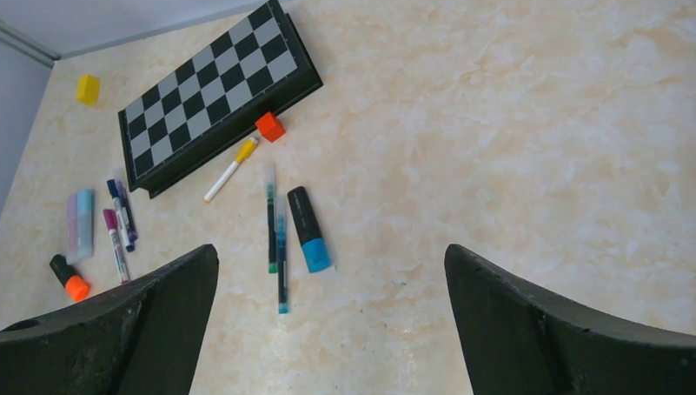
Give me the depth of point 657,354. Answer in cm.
5.1 centimetres.
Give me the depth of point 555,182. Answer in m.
0.363 metres.
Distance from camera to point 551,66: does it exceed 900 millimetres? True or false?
False.
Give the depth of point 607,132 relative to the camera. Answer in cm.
35.8 centimetres.
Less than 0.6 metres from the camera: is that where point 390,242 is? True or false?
True.
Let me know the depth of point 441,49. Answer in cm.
45.2 centimetres.
